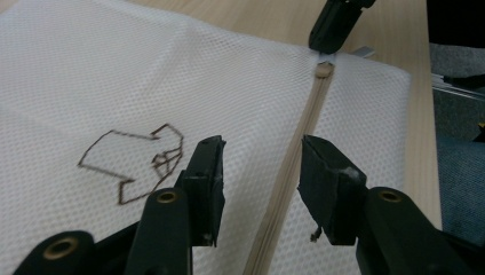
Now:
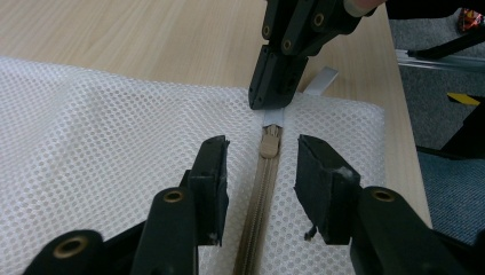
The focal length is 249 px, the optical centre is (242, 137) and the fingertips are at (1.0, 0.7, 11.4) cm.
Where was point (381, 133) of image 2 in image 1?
[406, 90]
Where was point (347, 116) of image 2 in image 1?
[381, 73]
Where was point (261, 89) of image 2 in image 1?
[321, 31]
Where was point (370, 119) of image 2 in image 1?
[399, 78]
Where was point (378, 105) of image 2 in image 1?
[406, 71]
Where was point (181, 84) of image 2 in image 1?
[255, 36]
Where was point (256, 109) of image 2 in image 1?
[314, 49]
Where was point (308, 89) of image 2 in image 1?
[351, 54]
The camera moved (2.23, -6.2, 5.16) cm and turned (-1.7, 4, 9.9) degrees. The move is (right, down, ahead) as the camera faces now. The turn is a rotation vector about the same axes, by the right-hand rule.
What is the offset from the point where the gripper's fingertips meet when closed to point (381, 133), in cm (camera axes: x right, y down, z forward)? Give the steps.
Match in image 1: (406, 90)
Lens distortion: small
With the camera's turn undone = (406, 90) rotated by (1.7, -4, -9.9) degrees = (373, 59)
Parallax in y = 59 - 133 = -74 px
Pixels from centre = 59 - 137 = -78 px
Depth = (focal length · move down - pixels from centre · move ahead) / parallax = (249 · (-6.2) - (-78) · 5.16) / (-74) = (-1543.8 - (-402.48)) / (-74) = -1141.32 / (-74) = 15.4 cm
Right of the camera = (x - centre x) · depth / focal length = (381 - 242) · 15.4 / 249 = 8.6 cm
Down from the camera = (y - centre y) · depth / focal length = (133 - 137) · 15.4 / 249 = -0.2 cm
Offset = (right, down, depth) - fingertips = (8.6, -0.2, 15.4) - (1.0, 0.7, 11.4) = (7.6, -0.9, 4.0) cm
Between the fingers? no
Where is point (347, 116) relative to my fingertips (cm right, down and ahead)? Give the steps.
Match in image 1: (381, 73)
Lens distortion: small
With the camera's turn undone = (381, 73) rotated by (1.7, -4, -9.9) degrees = (347, 46)
Parallax in y = 46 - 116 = -70 px
Pixels from centre = 46 - 137 = -91 px
Depth = (focal length · move down - pixels from centre · move ahead) / parallax = (249 · (-6.2) - (-91) · 5.16) / (-70) = (-1543.8 - (-469.56)) / (-70) = -1074.24 / (-70) = 15.3 cm
Right of the camera = (x - centre x) · depth / focal length = (347 - 242) · 15.3 / 249 = 6.5 cm
Down from the camera = (y - centre y) · depth / focal length = (116 - 137) · 15.3 / 249 = -1.3 cm
Offset = (right, down, depth) - fingertips = (6.5, -1.3, 15.3) - (1.0, 0.7, 11.4) = (5.5, -2.0, 3.9) cm
Between the fingers? no
